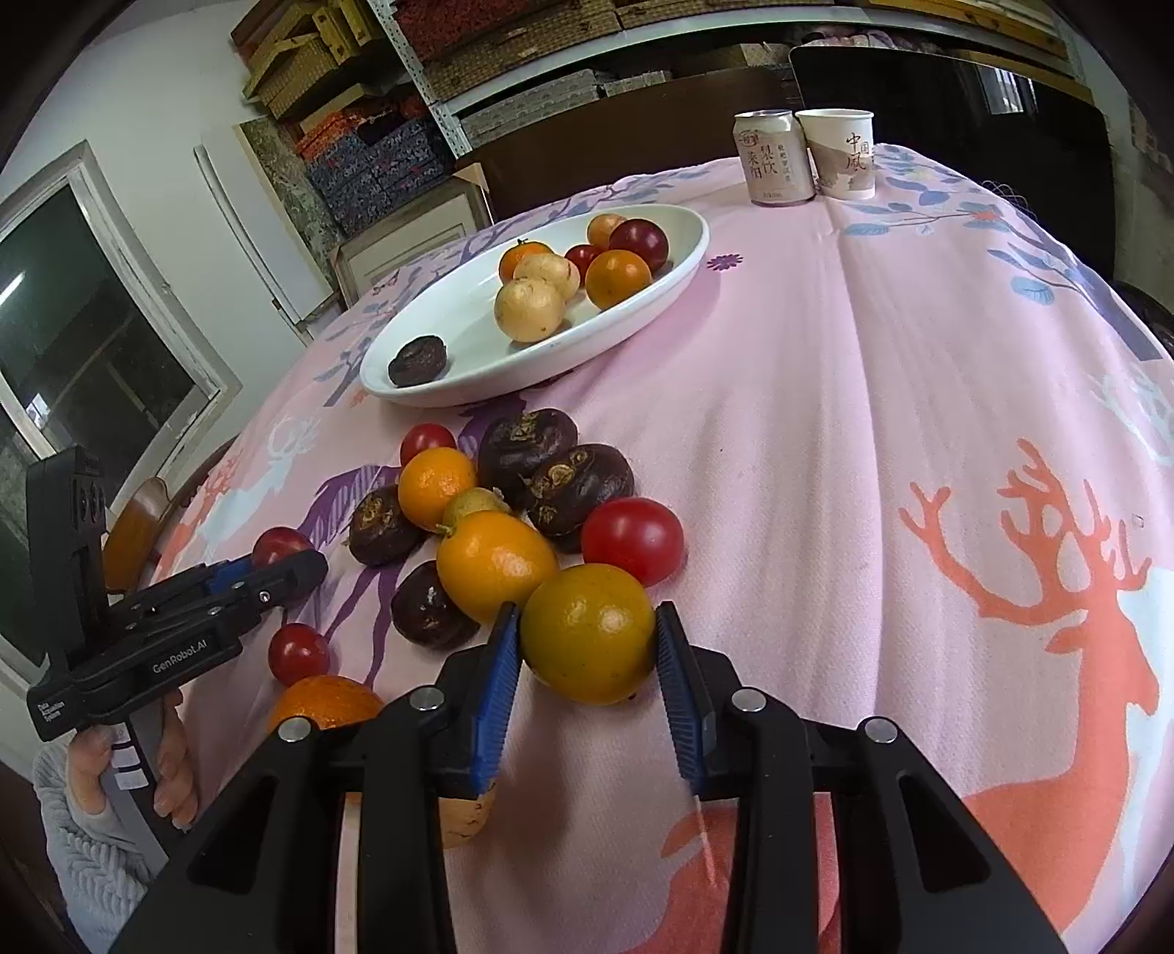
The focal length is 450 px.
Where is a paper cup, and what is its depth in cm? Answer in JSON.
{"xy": [845, 160], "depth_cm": 25.4}
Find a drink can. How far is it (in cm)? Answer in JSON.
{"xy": [772, 147], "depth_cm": 27.1}
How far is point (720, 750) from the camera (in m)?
0.07
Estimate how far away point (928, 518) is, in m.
0.11
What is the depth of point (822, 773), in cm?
5.9
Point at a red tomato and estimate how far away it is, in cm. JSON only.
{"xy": [633, 534], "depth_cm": 13.1}
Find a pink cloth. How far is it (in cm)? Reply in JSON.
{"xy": [850, 359], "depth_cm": 16.9}
